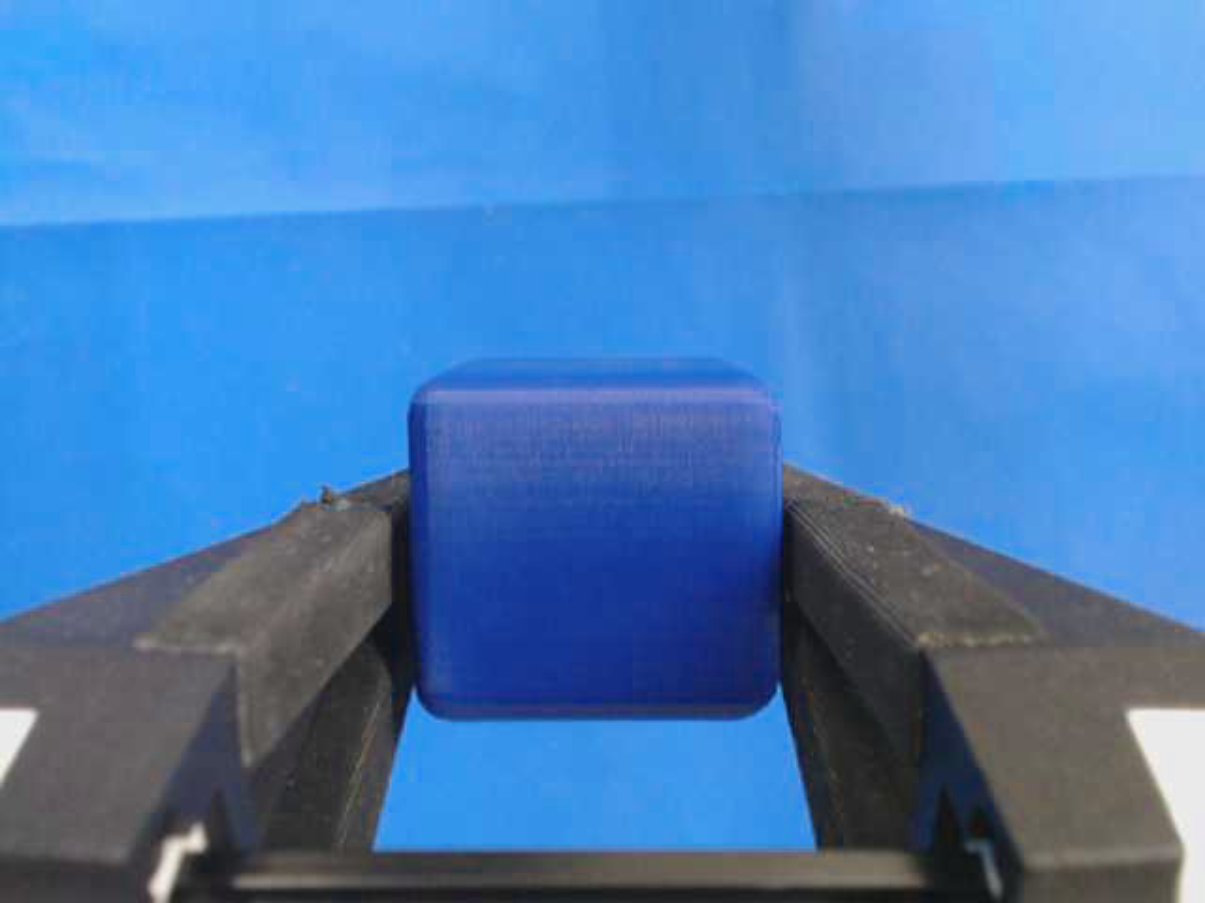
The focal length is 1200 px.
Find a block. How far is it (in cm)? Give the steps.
Location: (595, 499)
Opposite edges: (411, 538), (780, 538)
Size in the image = 780 - 411 = 369 px
Actual size ~ 4.1 cm
Distance from the camera = focal length * actual size / size in the image = 1200 * 4.1 / 369 = 13.3 cm
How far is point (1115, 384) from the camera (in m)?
0.35
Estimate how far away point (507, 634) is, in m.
0.13
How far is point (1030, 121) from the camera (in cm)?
35.5
